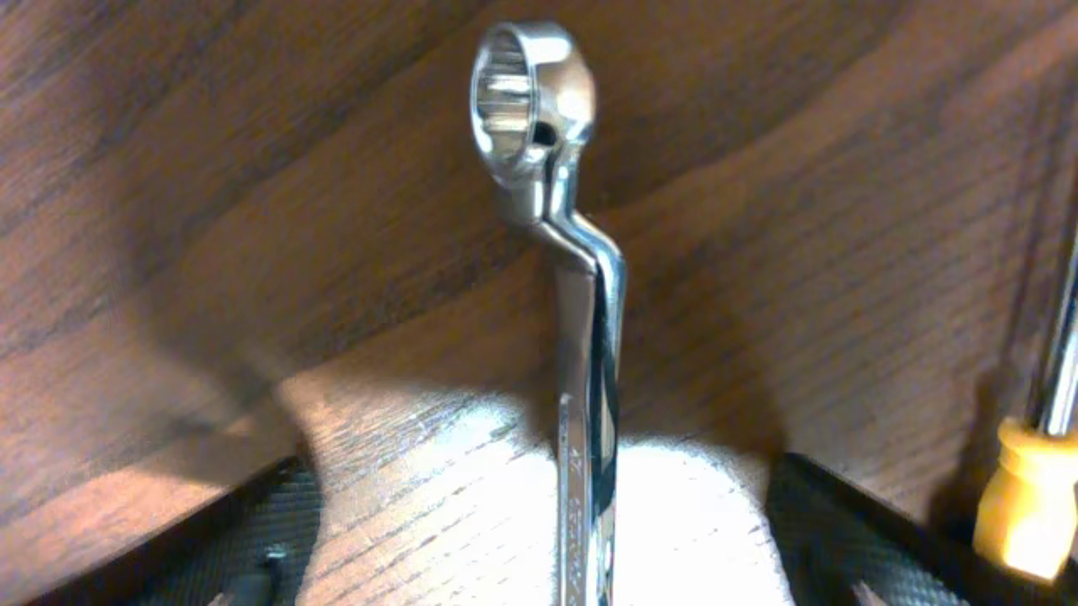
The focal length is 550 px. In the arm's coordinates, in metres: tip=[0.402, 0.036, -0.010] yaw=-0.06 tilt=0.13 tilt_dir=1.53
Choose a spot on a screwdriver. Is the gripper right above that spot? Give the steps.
Screwdriver: at (1028, 512)
Going straight down, the gripper lands at: (533, 490)
Gap right in the image ≈ 0.078 m
Gap up in the image ≈ 0.005 m, after correcting for the viewing angle (in raw pixels, the point is below the landing spot)
Image right, in the arm's axes = (cos(yaw), sin(yaw)) = (cos(-0.06), sin(-0.06)) = (0.998, -0.060)
Image up, in the arm's axes = (-sin(yaw), cos(yaw)) = (0.060, 0.998)
Move = gap right × image right + gap up × image up = 0.078 × (0.998, -0.060) + 0.005 × (0.060, 0.998) = (0.078, 0.000) m
Target = tip + move = (0.402, 0.036) + (0.078, 0.000) = (0.480, 0.036) m
Length of the move = √(0.078² + 0.000²) = 0.078 m
Lined up (within 0.02 m)? 0.078 ≥ 0.02, so no
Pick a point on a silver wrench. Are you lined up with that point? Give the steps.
Silver wrench: at (533, 86)
Going straight down, the gripper lands at: (533, 490)
Gap right in the image ≈ 0.000 m
Gap up in the image ≈ 0.066 m
Image right, in the arm's axes = (cos(yaw), sin(yaw)) = (cos(-0.06), sin(-0.06)) = (0.998, -0.060)
Image up, in the arm's axes = (-sin(yaw), cos(yaw)) = (0.060, 0.998)
Move = gap right × image right + gap up × image up = 0.000 × (0.998, -0.060) + 0.066 × (0.060, 0.998) = (0.004, 0.066) m
Target = tip + move = (0.402, 0.036) + (0.004, 0.066) = (0.406, 0.102) m
Length of the move = √(0.004² + 0.066²) = 0.066 m
Lined up (within 0.02 m)? 0.066 ≥ 0.02, so no
